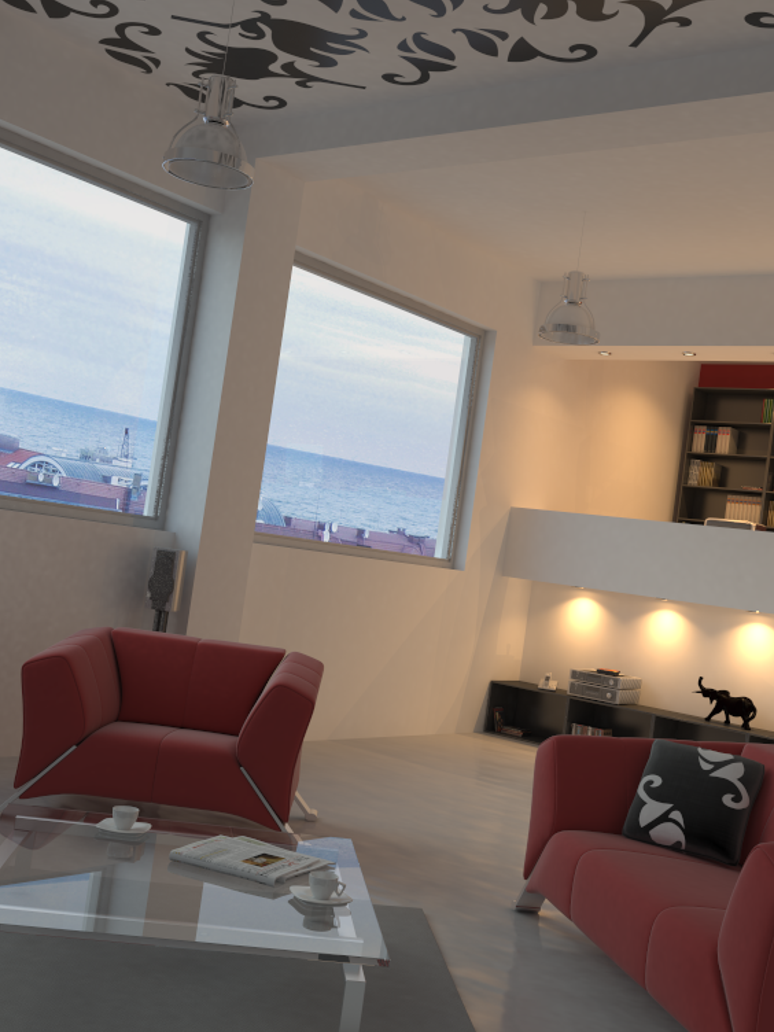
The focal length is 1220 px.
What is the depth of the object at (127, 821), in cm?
369.2
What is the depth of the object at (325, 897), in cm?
325.3
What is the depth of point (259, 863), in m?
3.490
